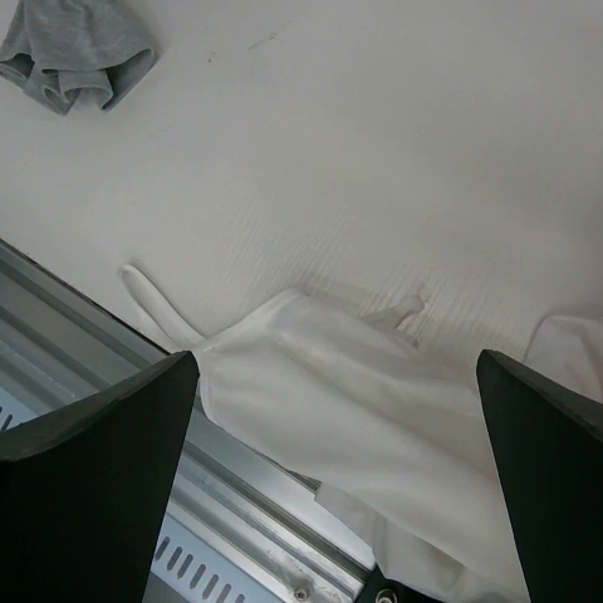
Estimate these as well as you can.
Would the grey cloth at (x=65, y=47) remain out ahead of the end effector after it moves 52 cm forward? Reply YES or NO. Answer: NO.
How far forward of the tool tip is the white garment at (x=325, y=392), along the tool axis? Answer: Approx. 7.1 cm.
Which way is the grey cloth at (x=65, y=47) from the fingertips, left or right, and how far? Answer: 19.9 cm to the left.
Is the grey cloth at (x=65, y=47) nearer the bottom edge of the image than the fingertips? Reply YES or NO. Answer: NO.
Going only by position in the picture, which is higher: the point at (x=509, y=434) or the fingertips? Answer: The fingertips.
